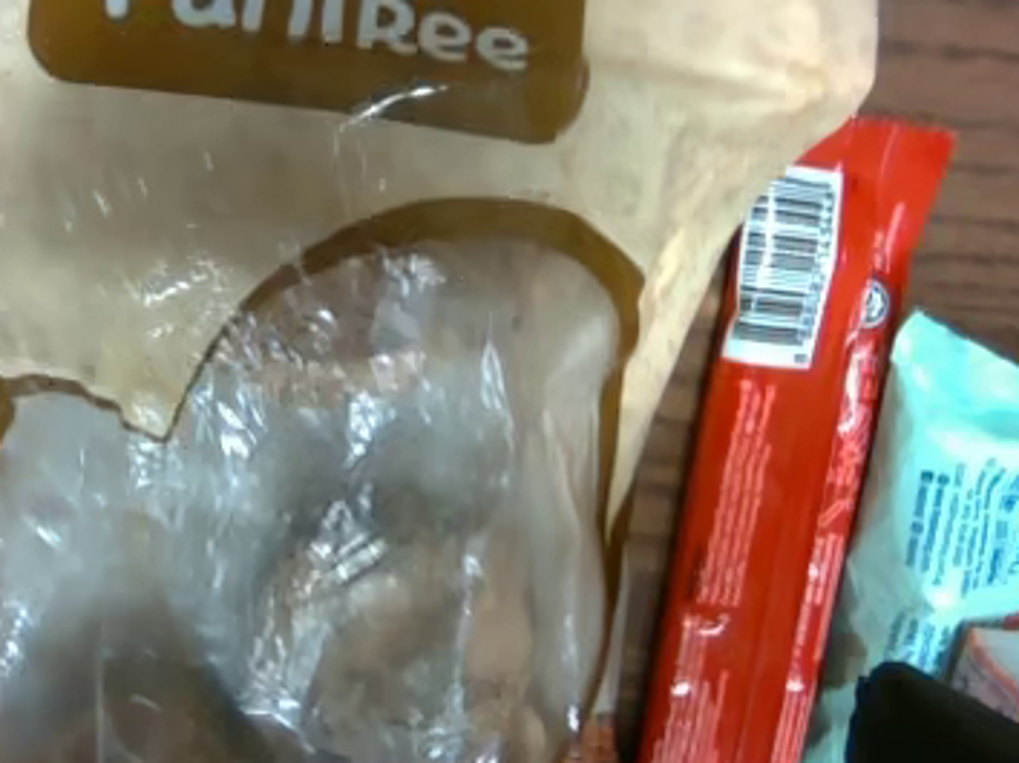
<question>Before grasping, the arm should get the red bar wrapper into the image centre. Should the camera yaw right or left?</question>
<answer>right</answer>
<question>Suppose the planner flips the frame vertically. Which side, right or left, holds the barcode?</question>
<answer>right</answer>
